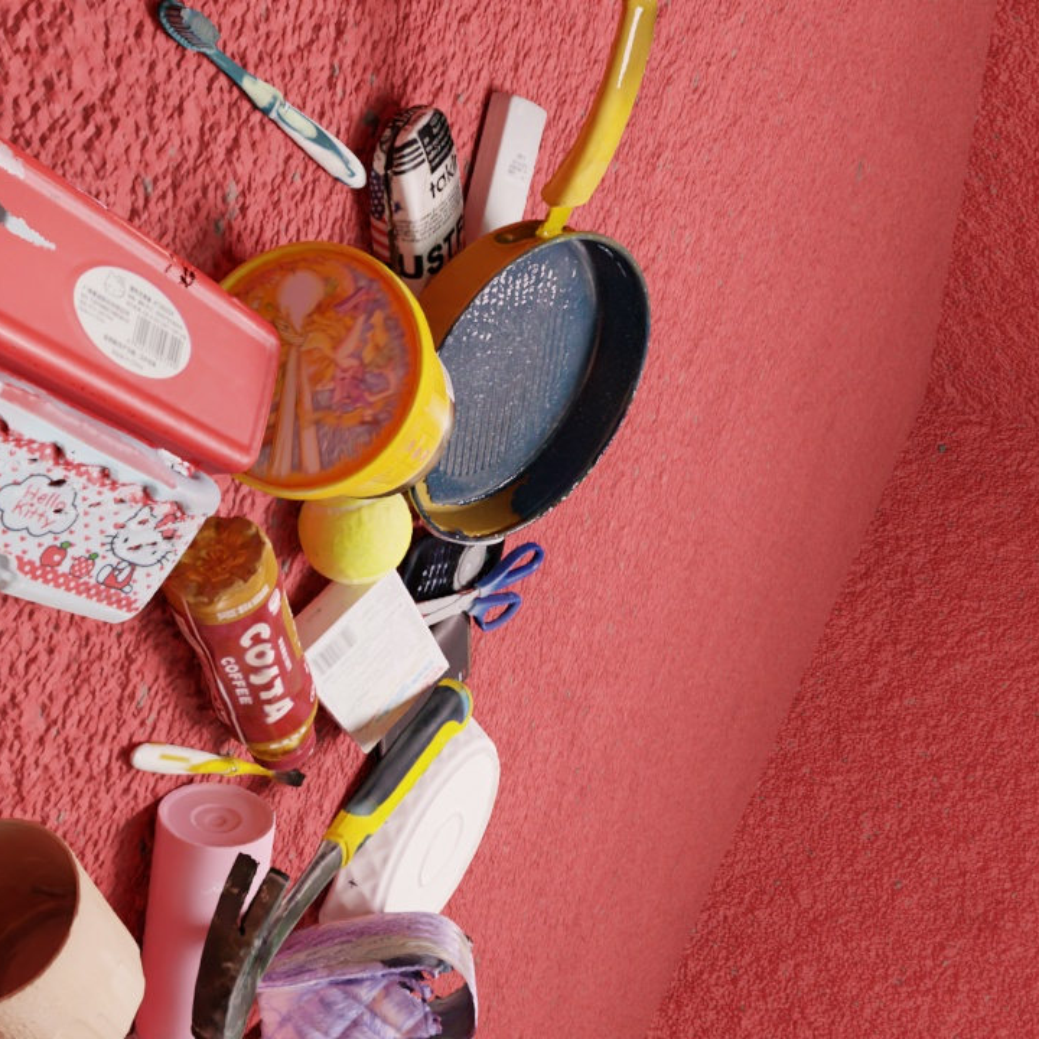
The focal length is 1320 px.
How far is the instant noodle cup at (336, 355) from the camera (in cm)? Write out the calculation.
Edge pixels: (330, 242), (330, 499)
True size ≈ 12.6 cm
Size in pixels = 499 - 242 = 257 px
Depth = focal length * true size / size in pixels = 1320 * 12.6 / 257 = 64.7 cm
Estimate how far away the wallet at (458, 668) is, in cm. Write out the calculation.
Edge pixels: (441, 621), (379, 758)
True size ≈ 11.1 cm
Size in pixels = sqrt((441 - 379)^2 + (758 - 621)^2) = 150 px
Depth = focal length * true size / size in pixels = 1320 * 11.1 / 150 = 97.7 cm
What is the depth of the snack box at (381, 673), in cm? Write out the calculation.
Edge pixels: (329, 584), (405, 713)
True size ≈ 9.6 cm
Size in pixels = sqrt((405 - 329)^2 + (713 - 584)^2) = 150 px
Depth = focal length * true size / size in pixels = 1320 * 9.6 / 150 = 84.5 cm
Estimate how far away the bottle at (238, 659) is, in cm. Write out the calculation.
Edge pixels: (206, 519), (290, 768)
True size ≈ 14.0 cm
Size in pixels = sqrt((290 - 206)^2 + (768 - 519)^2) = 263 px
Depth = focal length * true size / size in pixels = 1320 * 14.0 / 263 = 70.3 cm
